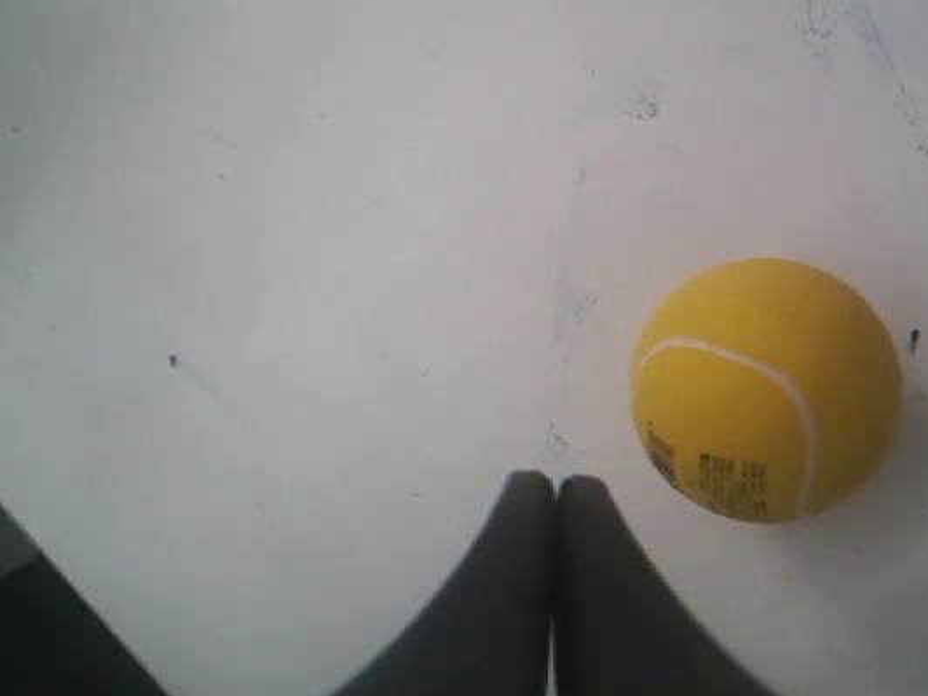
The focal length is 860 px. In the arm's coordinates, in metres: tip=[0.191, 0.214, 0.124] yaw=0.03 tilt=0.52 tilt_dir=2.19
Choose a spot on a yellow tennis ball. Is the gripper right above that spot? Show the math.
Yellow tennis ball: pixel (770, 384)
Where the gripper would land: (650, 480)
Gap right in the picture ≈ 0.027 m
Gap up in the picture ≈ 0.021 m
Picture right, in the arm's axes = (cos(yaw), sin(yaw)) = (cos(0.03), sin(0.03)) = (1.000, 0.030)
Picture up, in the arm's axes = (-sin(yaw), cos(yaw)) = (-0.030, 1.000)
Move = gap right × picture right + gap up × picture up = 0.027 × (1.000, 0.030) + 0.021 × (-0.030, 1.000) = (0.026, 0.022) m
Goal = tip + move = (0.191, 0.214) + (0.026, 0.022) = (0.217, 0.236) m
Distance to move = √(0.026² + 0.022²) = 0.034 m
Lined up (within 0.02 m)? 0.034 ≥ 0.02, so no
